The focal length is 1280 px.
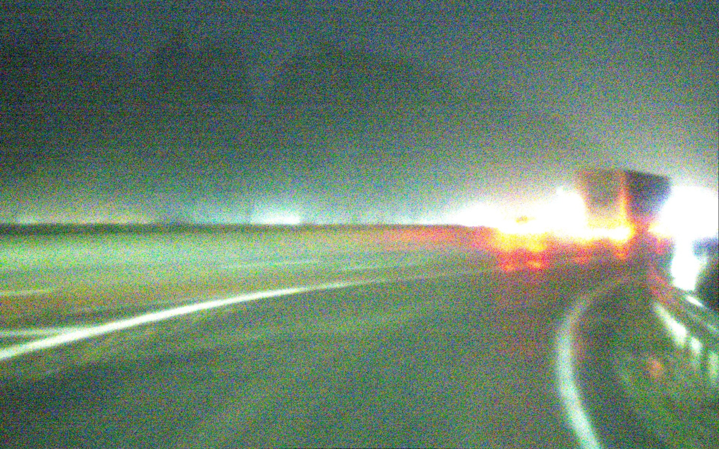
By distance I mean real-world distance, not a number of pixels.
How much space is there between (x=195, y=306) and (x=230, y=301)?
131 cm

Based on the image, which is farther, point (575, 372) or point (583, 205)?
point (583, 205)

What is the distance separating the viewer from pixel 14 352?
1241 cm

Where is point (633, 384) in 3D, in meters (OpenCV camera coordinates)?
(2.52, 1.48, 11.68)

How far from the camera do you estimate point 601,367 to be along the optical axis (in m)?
12.6

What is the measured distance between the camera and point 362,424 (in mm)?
8917

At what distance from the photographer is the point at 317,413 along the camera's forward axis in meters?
9.14

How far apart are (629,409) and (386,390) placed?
1961 millimetres

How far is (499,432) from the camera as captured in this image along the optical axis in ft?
29.0

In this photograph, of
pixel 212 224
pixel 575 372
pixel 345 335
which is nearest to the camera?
pixel 575 372

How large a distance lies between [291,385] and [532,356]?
3.67m

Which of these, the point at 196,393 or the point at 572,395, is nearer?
the point at 196,393

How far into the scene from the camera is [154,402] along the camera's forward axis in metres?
9.49

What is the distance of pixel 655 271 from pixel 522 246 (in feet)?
174

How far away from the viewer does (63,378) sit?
1077 cm

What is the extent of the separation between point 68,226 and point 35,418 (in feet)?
105

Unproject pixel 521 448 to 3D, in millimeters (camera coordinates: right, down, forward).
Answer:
(1068, 1477, 8352)

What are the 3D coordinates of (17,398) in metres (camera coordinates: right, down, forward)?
(-2.52, 1.31, 9.50)

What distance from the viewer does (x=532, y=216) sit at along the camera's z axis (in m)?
66.1

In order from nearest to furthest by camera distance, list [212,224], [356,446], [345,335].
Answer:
1. [356,446]
2. [345,335]
3. [212,224]

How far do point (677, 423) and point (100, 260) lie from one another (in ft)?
101

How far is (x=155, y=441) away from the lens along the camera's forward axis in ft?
26.4
